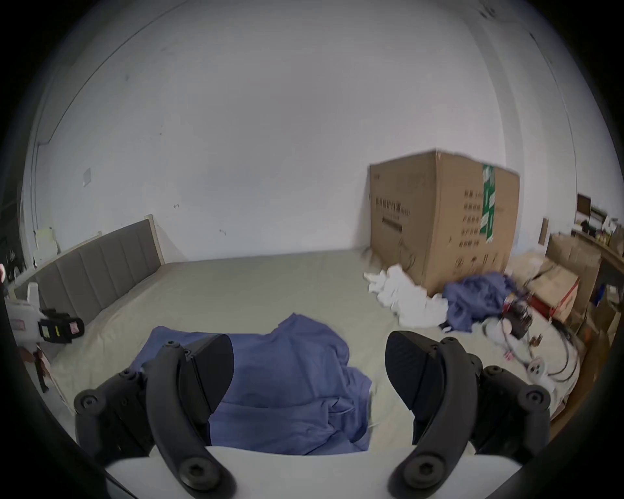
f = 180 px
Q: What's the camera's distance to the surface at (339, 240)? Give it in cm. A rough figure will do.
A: Roughly 112 centimeters from the viewpoint.
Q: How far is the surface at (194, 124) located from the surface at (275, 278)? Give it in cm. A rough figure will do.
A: roughly 109 centimeters
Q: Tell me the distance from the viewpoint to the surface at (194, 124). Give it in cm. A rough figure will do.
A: Roughly 83 centimeters.
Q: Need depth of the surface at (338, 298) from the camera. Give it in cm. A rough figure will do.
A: I'd say 65 centimeters.
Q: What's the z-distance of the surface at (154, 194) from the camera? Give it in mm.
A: The surface at (154, 194) sits about 968 millimeters away.
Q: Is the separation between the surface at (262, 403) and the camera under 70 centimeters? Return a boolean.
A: True
